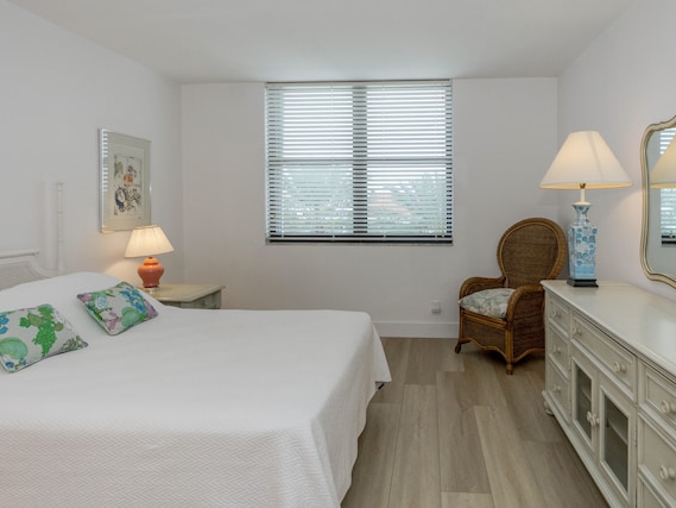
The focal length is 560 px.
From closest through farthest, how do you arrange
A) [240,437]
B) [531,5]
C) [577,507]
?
[240,437], [577,507], [531,5]

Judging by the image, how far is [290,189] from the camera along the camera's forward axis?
5.42 meters

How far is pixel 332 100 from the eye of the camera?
211 inches

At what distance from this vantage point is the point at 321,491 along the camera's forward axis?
1734 mm

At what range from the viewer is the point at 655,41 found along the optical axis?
3011 mm

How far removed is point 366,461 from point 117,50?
3.41 metres

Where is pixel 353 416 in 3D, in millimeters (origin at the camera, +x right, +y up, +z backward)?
(66, -707, -2452)

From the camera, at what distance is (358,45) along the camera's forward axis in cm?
410

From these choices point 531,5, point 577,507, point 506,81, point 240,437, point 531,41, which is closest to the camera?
point 240,437

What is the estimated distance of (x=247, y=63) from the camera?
4.61m

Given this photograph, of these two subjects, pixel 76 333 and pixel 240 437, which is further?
pixel 76 333

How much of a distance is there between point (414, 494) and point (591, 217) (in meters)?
2.57

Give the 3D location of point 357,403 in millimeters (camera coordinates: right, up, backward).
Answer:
(86, -683, -2577)

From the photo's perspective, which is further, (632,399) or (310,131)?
(310,131)

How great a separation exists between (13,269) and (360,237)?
9.95ft

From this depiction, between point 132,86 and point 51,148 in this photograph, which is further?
point 132,86

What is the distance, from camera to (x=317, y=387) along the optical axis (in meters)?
2.09

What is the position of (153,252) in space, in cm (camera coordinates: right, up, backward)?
(-139, 1, -421)

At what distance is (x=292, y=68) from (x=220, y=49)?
0.77 meters

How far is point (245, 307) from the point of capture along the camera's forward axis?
18.1 feet

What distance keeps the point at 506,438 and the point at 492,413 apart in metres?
0.38

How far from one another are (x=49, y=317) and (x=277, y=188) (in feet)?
10.1

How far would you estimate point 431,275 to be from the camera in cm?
529
